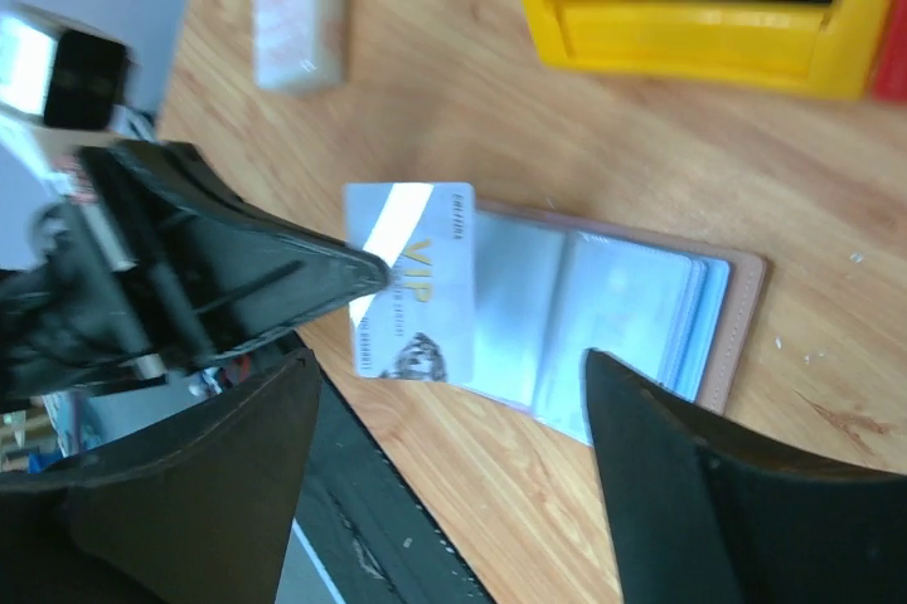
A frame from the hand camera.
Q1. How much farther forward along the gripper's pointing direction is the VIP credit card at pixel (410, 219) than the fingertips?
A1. about 0.087 m

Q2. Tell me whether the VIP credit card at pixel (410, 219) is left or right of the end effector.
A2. left

